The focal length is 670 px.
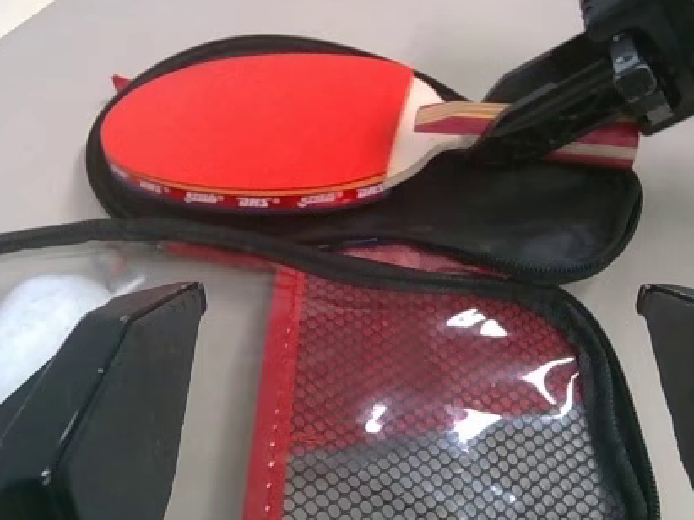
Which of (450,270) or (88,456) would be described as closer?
(88,456)

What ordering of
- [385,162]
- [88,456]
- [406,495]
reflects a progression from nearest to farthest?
[88,456] → [406,495] → [385,162]

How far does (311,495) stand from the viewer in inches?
7.84

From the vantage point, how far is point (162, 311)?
87 millimetres

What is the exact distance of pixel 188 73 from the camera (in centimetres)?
36.3

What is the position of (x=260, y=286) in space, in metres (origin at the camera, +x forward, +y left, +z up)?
(0.290, 0.037, -0.012)

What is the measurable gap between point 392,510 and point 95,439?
0.484ft

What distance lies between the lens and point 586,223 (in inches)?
10.96

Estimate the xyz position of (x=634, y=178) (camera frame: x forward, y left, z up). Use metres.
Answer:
(0.289, -0.127, 0.036)

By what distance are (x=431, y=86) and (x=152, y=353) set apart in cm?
29.1

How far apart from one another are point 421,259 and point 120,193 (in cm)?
15.1

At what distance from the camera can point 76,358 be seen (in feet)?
0.230

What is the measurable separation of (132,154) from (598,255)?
212 millimetres

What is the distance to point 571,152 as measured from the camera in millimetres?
287

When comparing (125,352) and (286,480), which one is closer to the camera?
(125,352)

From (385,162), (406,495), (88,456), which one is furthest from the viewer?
(385,162)

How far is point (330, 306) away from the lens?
261 mm

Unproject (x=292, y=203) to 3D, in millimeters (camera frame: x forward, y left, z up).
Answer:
(284, 23, 24)

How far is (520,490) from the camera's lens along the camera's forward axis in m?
0.200

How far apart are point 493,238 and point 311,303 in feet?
0.266

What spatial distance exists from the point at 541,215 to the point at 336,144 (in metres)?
0.097

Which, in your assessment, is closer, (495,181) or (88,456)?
(88,456)

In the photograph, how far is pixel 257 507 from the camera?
0.197m
